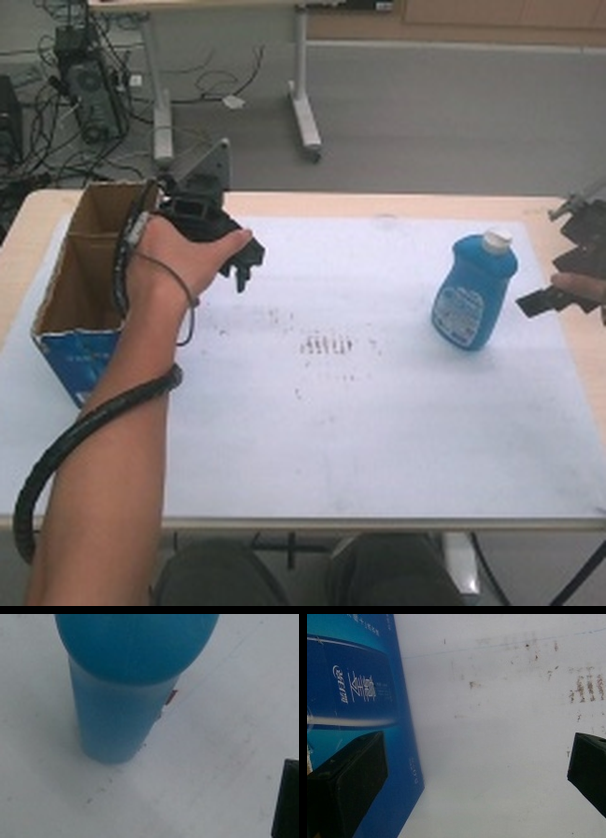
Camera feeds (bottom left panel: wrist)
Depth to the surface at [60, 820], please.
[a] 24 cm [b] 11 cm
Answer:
a
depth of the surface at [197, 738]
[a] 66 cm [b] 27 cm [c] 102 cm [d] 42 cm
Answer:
b
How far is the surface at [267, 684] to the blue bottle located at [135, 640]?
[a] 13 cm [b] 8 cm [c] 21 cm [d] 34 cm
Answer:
c
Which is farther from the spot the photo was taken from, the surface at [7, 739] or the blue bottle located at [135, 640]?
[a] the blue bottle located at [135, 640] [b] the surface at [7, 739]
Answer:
b
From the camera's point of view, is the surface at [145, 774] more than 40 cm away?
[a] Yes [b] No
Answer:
b
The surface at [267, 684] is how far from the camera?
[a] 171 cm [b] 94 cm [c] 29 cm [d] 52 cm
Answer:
c
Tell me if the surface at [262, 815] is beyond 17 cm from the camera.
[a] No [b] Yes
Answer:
b
